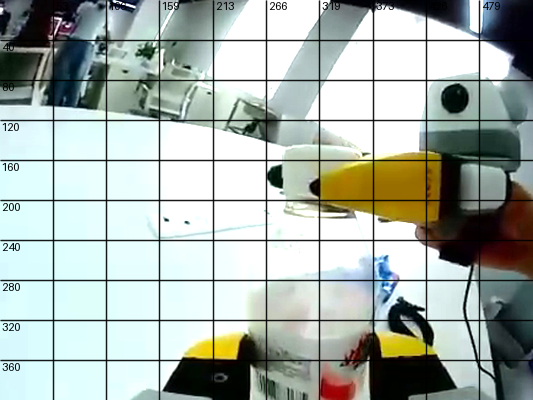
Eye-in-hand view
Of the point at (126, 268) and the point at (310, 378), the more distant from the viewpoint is the point at (126, 268).
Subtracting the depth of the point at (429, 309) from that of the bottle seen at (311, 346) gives -35.5 cm.
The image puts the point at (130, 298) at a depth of 22.2 cm.
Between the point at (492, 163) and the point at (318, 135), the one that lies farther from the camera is the point at (318, 135).
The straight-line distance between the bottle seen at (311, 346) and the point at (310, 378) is 1.7 cm.
